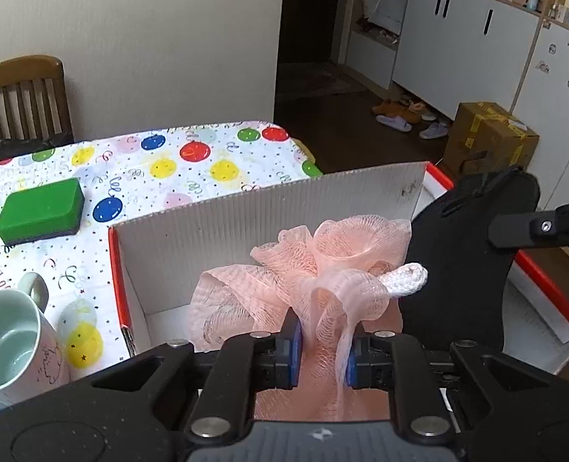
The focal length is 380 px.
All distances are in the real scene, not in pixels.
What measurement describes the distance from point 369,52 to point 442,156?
3.492 ft

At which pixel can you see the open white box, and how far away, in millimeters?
(273, 213), 283 millimeters

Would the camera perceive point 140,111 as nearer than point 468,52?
Yes

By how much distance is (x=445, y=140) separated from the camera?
2.07 metres

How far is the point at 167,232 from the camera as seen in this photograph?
0.838ft

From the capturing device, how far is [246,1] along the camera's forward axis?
101.2 centimetres

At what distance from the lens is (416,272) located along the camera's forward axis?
0.13 metres

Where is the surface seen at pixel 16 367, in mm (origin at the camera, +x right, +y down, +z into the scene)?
(-224, 111, 236)

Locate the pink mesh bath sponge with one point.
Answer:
[306,278]

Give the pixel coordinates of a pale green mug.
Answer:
(5, 344)

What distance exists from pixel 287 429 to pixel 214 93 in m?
1.26

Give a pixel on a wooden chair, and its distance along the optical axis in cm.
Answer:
[12, 103], 88.6 cm

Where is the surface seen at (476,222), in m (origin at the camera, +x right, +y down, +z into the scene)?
(0.098, -0.004, 0.176)

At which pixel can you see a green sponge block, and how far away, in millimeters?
(41,209), 348 millimeters

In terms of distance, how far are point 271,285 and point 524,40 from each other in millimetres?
1848

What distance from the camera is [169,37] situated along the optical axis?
99.9 cm

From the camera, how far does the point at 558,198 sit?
1.38m

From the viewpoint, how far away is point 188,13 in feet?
3.18

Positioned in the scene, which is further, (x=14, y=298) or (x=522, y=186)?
(x=14, y=298)

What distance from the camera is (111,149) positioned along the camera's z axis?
1.582ft

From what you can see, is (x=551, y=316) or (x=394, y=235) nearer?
(x=394, y=235)

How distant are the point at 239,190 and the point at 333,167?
1.39 m
